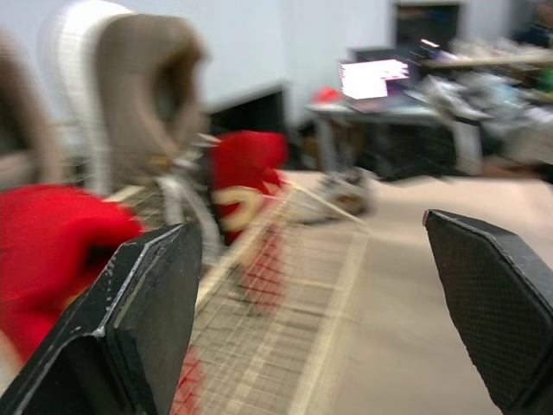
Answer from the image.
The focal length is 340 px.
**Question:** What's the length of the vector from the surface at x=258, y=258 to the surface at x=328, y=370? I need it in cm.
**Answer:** 12 cm.

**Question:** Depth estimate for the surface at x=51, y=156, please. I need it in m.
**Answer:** 0.18 m.

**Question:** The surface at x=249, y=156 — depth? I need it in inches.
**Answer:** 11 in.

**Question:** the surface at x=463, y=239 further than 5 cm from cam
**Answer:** Yes.

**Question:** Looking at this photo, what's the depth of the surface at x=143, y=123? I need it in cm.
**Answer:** 24 cm.

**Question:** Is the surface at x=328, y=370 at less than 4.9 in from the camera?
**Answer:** No.

